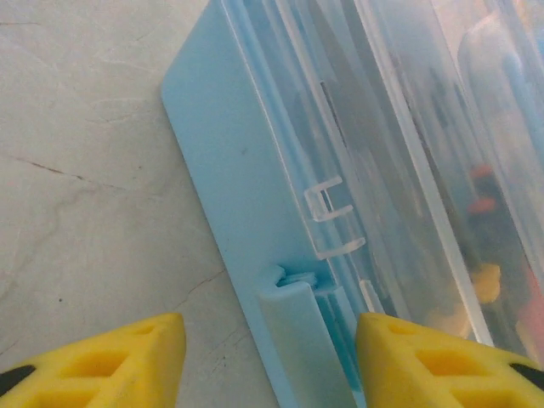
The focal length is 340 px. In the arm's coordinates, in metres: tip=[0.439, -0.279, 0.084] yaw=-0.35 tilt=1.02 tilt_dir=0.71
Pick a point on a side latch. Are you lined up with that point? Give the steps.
Side latch: pixel (305, 341)
Spot straight below the gripper: (270, 331)
Error right in the image ≈ 0.009 m
Error up in the image ≈ -0.002 m
Image right, in the arm's axes = (cos(yaw), sin(yaw)) = (cos(-0.35), sin(-0.35)) = (0.939, -0.343)
Image up, in the arm's axes = (-sin(yaw), cos(yaw)) = (0.343, 0.939)
Move = error right × image right + error up × image up = 0.009 × (0.939, -0.343) + (-0.002) × (0.343, 0.939) = (0.008, -0.005) m
New position = tip + move = (0.439, -0.279) + (0.008, -0.005) = (0.447, -0.284) m
Length of the move = √(0.008² + (-0.005)²) = 0.009 m
Lined up (within 0.02 m)? 0.009 < 0.02, so yes
